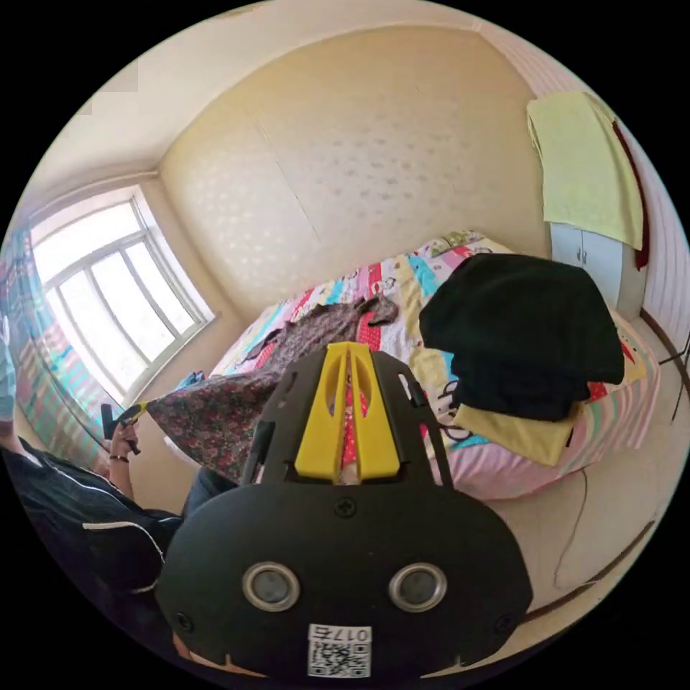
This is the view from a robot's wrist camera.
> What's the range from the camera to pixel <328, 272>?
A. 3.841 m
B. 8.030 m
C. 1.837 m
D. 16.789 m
C
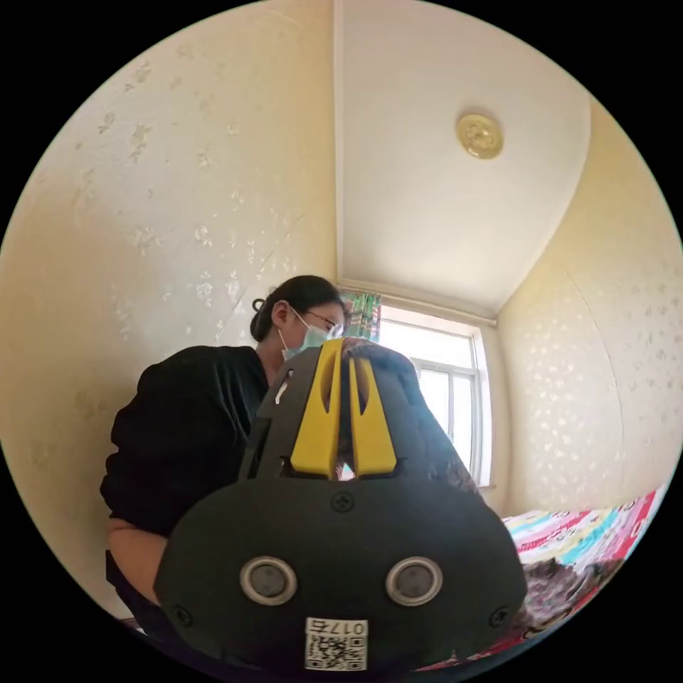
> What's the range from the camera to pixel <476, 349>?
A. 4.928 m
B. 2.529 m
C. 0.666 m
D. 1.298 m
B
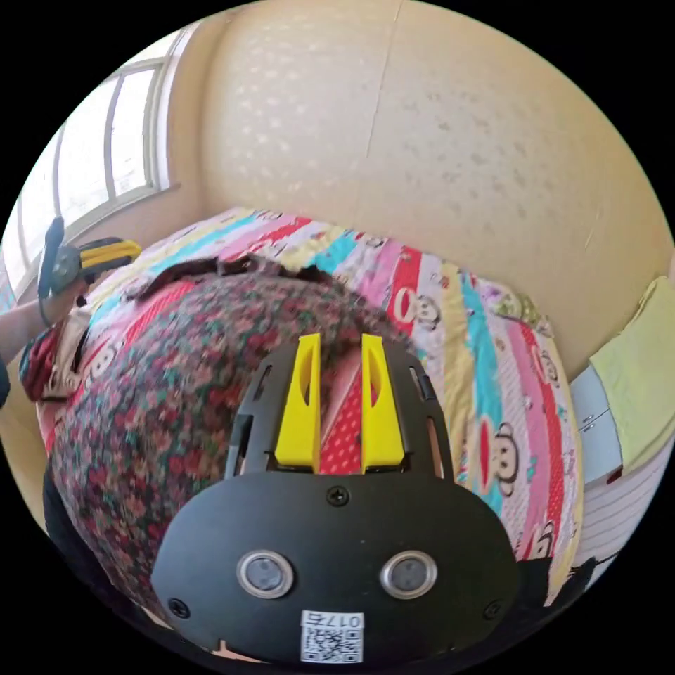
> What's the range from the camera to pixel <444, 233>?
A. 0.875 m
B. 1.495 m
A
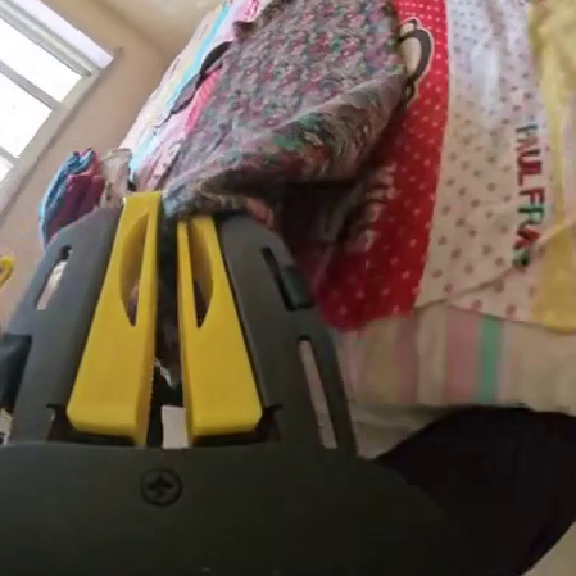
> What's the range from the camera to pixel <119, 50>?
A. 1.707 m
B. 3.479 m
A
